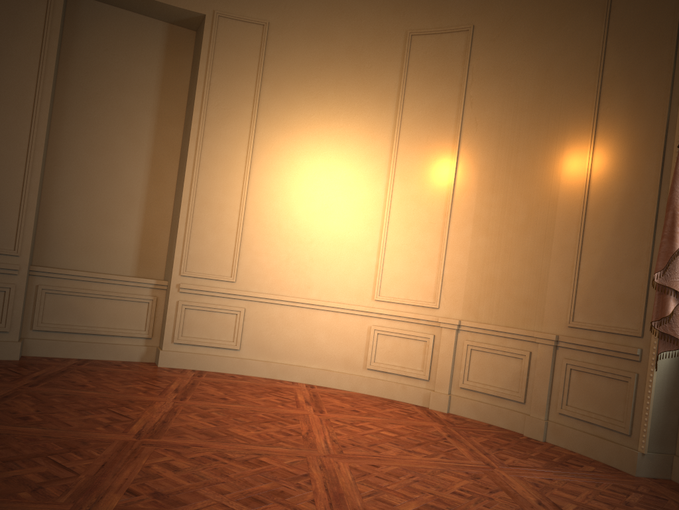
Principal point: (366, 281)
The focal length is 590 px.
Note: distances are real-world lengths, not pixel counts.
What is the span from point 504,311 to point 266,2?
4.12m

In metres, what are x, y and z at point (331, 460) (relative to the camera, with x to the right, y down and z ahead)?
(-0.22, 1.09, 3.59)

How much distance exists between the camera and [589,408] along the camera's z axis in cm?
459

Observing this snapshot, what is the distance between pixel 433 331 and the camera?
5.78 metres

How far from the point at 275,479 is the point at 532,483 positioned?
1.61 m

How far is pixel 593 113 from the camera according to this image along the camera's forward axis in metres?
4.85

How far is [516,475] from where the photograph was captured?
378cm

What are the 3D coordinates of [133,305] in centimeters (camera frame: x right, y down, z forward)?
(-247, 25, 624)

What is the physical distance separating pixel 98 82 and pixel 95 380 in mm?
3241

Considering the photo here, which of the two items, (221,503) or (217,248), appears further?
(217,248)

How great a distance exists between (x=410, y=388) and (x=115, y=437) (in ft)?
9.93

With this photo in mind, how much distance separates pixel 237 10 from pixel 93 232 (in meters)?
2.82

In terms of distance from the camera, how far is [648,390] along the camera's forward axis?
414 cm

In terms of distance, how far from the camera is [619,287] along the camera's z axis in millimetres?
4478

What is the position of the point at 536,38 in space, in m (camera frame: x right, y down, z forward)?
(1.56, -2.23, 5.39)

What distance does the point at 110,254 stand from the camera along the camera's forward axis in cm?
636

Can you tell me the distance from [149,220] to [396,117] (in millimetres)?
2942

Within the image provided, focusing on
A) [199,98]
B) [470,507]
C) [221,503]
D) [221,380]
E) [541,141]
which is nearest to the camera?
[221,503]

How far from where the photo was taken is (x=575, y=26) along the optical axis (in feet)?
16.8

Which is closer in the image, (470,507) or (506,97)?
(470,507)

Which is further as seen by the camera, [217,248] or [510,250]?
[217,248]

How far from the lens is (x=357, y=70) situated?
6261mm

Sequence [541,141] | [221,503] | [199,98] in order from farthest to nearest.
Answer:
[199,98]
[541,141]
[221,503]
